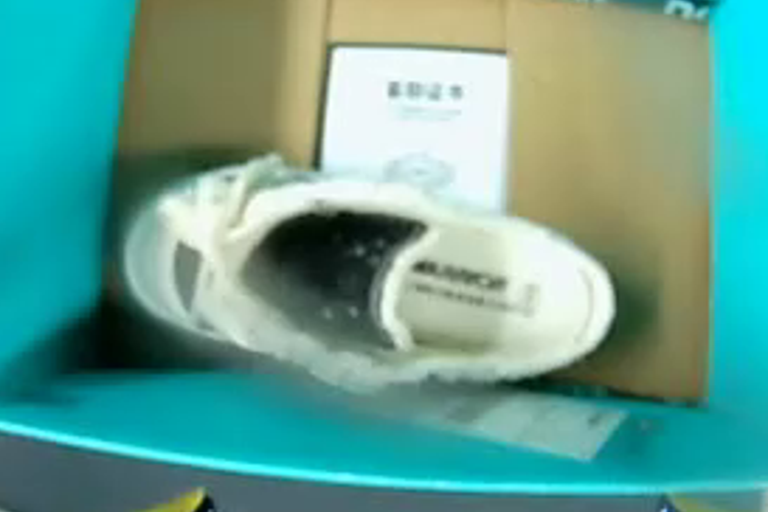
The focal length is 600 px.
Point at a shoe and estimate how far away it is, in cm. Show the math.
Pixel: (372, 285)
Edges: (335, 384), (395, 184)
Size in the image = sqrt((395 - 335)^2 + (384 - 184)^2) = 209 px
Actual size ≈ 8.9 cm
Depth = focal length * actual size / size in the image = 600 * 8.9 / 209 = 25.6 cm
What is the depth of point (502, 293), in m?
0.314
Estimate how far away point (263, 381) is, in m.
0.318
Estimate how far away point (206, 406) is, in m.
0.258
